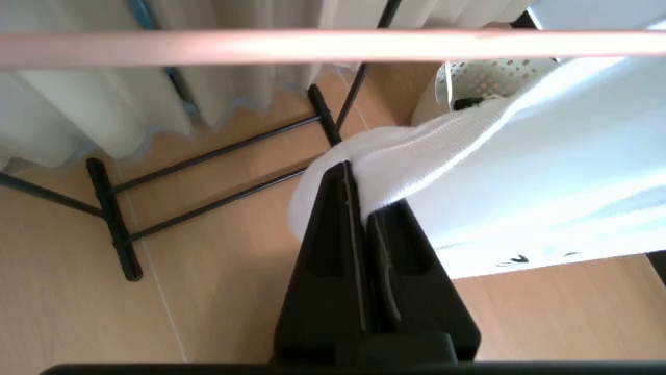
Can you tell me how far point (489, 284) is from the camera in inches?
46.32

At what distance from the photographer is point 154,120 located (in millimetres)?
1091

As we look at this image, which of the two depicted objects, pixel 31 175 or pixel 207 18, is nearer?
pixel 207 18

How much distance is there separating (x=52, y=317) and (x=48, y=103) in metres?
0.616

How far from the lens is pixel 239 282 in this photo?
1.077m

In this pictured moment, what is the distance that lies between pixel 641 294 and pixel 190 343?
1.601m

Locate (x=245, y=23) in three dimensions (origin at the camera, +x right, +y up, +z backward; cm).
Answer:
(-22.2, 43.5, -88.1)

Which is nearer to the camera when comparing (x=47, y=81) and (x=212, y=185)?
(x=47, y=81)

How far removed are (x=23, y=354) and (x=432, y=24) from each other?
1.662 metres

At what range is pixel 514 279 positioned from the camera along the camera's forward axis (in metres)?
1.193

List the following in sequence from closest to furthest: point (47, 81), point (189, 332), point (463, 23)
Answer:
point (47, 81), point (189, 332), point (463, 23)

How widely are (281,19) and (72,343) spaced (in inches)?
43.58

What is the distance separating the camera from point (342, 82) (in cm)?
133.7

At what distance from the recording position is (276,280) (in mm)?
1094

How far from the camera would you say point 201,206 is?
3.672 feet

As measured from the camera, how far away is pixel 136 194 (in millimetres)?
1102

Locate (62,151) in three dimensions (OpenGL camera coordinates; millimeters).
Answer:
(-814, 114, -1019)

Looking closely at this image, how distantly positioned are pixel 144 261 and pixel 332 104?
849 mm

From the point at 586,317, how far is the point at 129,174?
1.664 metres

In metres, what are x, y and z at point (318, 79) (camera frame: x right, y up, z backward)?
(-0.041, 0.425, -1.314)

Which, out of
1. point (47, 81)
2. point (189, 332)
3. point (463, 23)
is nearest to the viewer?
point (47, 81)

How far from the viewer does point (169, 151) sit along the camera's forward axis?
1.155 meters

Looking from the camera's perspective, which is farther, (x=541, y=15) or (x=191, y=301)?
(x=541, y=15)
